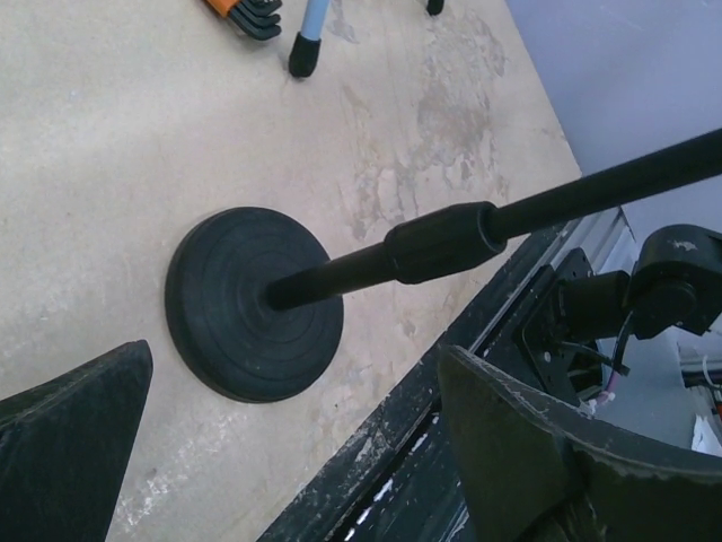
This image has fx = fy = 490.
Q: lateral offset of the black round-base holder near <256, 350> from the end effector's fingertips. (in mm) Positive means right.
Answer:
-24
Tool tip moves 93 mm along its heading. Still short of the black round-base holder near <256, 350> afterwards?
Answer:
No.
